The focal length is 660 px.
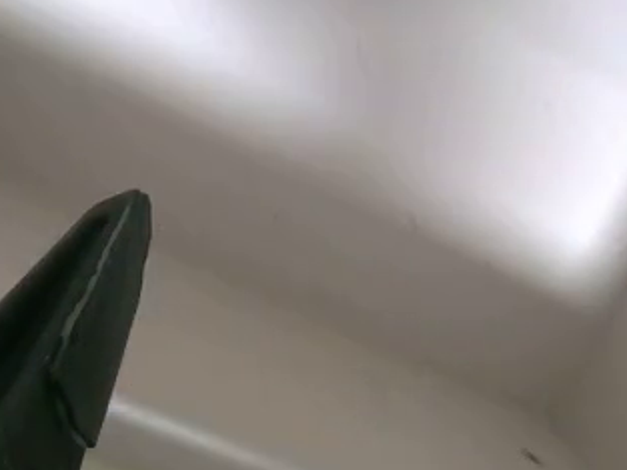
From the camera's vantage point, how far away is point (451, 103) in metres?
0.29

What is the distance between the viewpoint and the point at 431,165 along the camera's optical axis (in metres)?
0.30

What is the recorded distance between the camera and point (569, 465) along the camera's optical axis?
0.873 ft

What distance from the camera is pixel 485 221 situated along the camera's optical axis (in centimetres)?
30.1

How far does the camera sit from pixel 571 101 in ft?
0.95

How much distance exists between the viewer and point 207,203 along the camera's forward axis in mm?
297

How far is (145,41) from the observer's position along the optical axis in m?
0.29

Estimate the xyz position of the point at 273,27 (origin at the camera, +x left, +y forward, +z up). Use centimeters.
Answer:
(1.7, 28.5, 9.1)

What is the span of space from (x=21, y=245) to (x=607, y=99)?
0.26 meters

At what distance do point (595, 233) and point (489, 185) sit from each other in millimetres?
56

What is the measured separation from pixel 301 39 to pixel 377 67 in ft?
0.12

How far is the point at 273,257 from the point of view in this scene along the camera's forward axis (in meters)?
0.30

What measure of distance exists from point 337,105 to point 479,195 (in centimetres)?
7.7

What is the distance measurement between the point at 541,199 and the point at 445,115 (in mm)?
60

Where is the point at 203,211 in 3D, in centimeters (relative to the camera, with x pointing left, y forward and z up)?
(4.9, 29.7, 1.1)

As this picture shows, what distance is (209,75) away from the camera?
290 mm

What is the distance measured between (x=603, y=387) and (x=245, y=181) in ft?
0.60

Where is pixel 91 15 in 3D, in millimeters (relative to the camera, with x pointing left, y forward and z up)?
(95, 285, 94)
